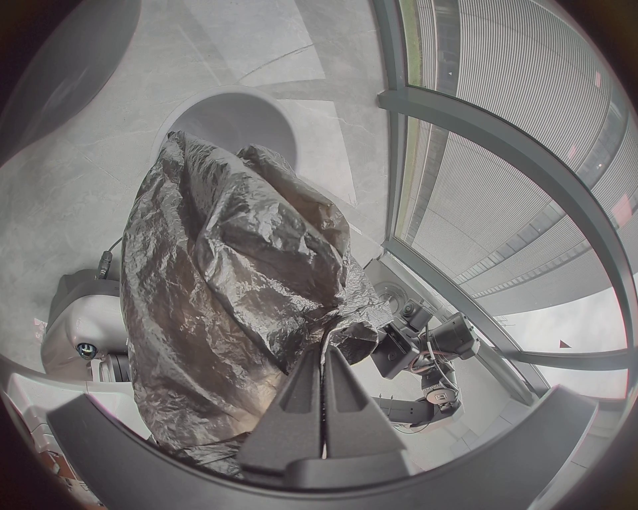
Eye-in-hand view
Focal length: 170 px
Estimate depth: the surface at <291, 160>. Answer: 10.8 in
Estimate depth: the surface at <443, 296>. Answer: 58.6 in
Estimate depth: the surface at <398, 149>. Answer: 30.7 in
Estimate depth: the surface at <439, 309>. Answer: 65.2 in
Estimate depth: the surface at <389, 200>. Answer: 47.8 in
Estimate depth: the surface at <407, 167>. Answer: 36.4 in
